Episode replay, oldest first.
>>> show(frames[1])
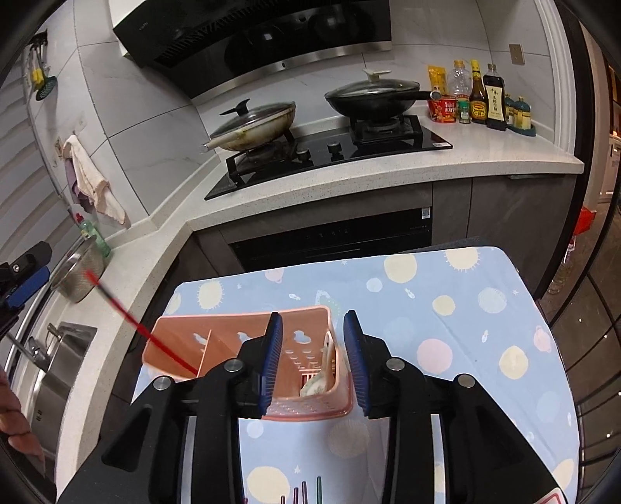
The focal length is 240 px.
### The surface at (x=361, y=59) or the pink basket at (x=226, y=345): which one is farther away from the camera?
surface at (x=361, y=59)

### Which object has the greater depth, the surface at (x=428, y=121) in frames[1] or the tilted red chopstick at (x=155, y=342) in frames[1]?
surface at (x=428, y=121) in frames[1]

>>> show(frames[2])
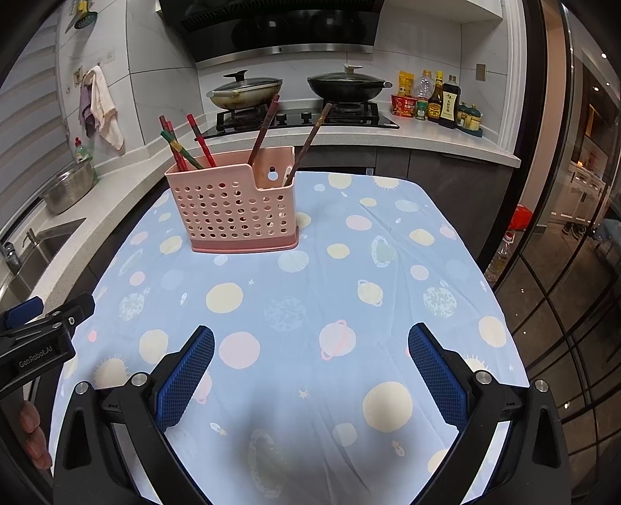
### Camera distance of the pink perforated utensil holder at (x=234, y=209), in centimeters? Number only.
31.8

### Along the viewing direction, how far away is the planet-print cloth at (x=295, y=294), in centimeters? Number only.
30.7

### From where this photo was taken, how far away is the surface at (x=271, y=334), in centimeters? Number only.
26.7

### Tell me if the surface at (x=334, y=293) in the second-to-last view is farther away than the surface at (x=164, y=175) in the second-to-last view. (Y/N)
N

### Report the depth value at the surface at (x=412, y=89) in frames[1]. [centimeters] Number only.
52.9

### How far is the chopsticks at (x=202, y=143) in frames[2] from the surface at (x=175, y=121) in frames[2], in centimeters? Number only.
83.1

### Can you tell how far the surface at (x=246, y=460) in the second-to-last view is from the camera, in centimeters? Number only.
20.9

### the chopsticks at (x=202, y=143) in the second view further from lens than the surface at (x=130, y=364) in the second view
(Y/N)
Y

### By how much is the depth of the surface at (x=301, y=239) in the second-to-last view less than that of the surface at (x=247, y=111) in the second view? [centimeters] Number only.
18.5

